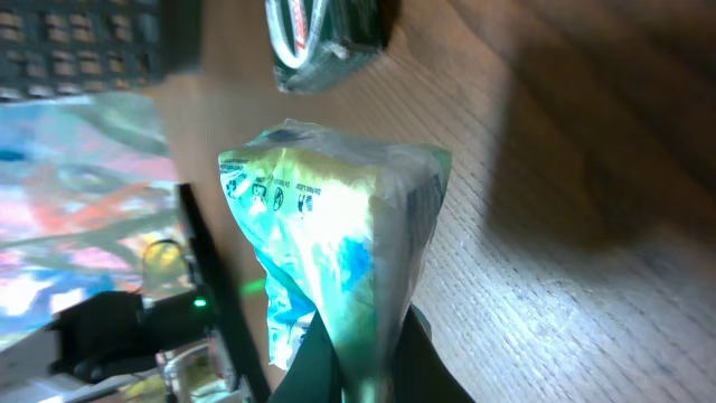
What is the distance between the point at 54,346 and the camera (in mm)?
371

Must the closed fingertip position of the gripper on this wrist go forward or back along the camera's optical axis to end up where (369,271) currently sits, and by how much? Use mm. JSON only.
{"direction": "back", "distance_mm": 30}

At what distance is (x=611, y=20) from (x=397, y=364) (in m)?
0.093

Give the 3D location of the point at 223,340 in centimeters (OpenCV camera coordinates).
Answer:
(-15.9, 17.1, 43.7)

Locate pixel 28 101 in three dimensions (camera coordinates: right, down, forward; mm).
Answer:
(-291, -88, 321)

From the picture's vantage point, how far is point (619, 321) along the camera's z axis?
0.316 ft

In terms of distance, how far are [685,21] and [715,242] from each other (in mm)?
47

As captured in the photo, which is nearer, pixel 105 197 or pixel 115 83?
pixel 115 83

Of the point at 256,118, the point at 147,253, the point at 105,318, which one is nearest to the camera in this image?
the point at 256,118

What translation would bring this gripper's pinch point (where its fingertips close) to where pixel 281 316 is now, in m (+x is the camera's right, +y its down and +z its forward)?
(-0.020, -0.002, 0.006)

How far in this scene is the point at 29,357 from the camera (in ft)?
1.189

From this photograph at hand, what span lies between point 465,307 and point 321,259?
0.091m

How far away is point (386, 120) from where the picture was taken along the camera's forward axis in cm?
15.8

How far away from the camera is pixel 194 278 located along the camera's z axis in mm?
499

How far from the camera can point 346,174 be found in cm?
6.6

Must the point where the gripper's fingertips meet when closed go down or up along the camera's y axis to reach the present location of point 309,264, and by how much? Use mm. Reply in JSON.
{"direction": "up", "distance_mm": 22}

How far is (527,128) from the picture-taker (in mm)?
108

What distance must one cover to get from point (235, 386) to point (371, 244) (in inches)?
17.99

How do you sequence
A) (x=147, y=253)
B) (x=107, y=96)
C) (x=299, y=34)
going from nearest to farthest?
(x=299, y=34) → (x=107, y=96) → (x=147, y=253)

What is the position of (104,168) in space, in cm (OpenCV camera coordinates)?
(-61.2, -7.7, 88.1)

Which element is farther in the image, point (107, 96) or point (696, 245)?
point (107, 96)

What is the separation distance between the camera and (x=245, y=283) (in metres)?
0.398

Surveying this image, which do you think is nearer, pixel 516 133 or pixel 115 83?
pixel 516 133

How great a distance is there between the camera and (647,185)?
8.6 cm

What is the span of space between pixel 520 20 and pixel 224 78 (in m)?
0.284

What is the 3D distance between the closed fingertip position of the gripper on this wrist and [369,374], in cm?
2.5

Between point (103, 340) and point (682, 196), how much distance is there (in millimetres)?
479
